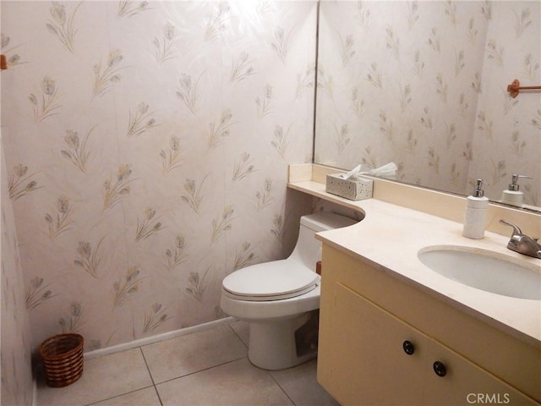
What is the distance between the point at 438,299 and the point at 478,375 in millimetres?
175

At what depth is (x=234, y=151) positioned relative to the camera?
184 cm

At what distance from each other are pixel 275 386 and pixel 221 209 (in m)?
0.88

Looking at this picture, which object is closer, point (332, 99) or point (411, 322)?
point (411, 322)

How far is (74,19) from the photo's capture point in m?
1.41

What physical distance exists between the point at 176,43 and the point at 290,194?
984 mm

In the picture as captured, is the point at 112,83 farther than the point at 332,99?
No

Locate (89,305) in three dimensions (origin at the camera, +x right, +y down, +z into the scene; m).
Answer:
(-0.85, 0.48, 1.68)

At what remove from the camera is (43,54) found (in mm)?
1380

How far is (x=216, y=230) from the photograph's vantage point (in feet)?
6.23

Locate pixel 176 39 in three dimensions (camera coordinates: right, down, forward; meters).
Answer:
(-0.42, -0.73, 1.59)

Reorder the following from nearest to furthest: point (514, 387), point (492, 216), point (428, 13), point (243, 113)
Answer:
point (514, 387), point (492, 216), point (428, 13), point (243, 113)

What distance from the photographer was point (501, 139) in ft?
4.04

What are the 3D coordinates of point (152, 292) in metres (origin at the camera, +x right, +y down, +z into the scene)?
(-0.60, 0.45, 1.81)

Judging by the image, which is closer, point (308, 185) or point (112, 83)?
point (112, 83)

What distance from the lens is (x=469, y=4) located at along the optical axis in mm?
1303

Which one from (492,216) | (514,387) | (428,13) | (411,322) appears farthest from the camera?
(428,13)

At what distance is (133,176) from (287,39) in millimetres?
1046

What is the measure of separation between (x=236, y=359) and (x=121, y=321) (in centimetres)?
60

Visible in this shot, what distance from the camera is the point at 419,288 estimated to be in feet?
2.89

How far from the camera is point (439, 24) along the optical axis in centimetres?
142

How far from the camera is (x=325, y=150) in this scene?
80.0 inches

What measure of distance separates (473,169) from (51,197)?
5.53ft
